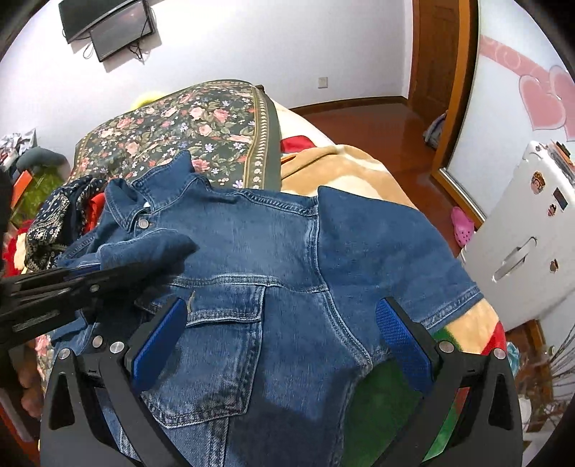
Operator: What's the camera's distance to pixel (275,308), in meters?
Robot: 0.188
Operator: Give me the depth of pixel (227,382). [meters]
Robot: 0.129
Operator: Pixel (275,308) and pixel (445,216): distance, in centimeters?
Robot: 100.9
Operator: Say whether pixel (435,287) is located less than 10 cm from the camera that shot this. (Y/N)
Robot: N
